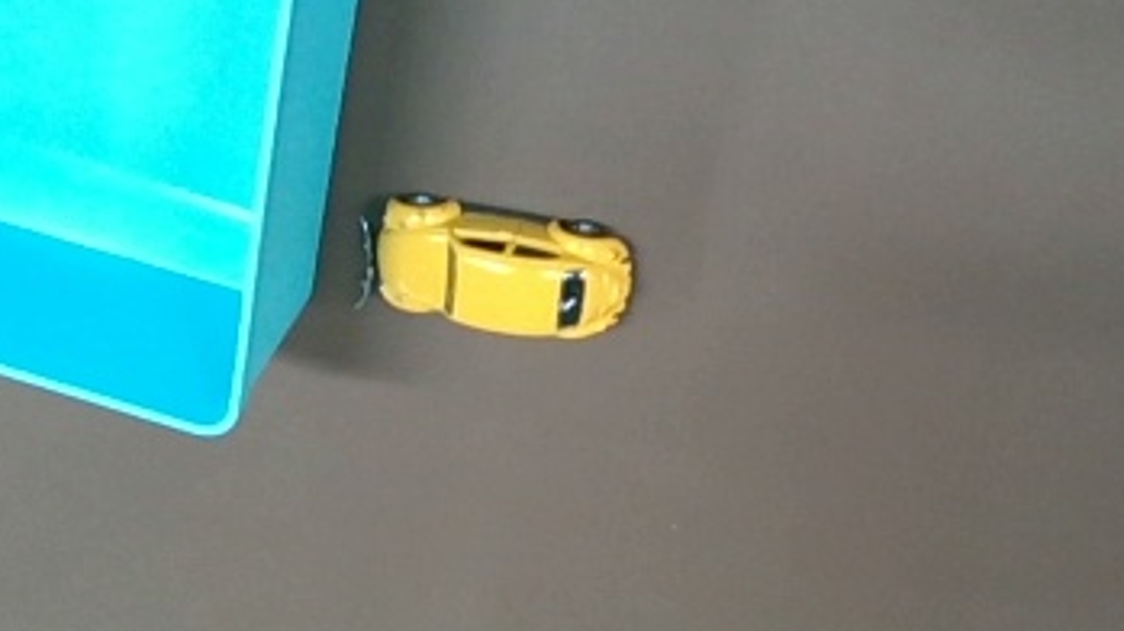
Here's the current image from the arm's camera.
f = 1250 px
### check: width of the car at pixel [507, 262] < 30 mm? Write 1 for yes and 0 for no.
0

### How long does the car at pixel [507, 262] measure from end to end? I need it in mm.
About 114 mm

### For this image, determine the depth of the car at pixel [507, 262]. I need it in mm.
About 497 mm

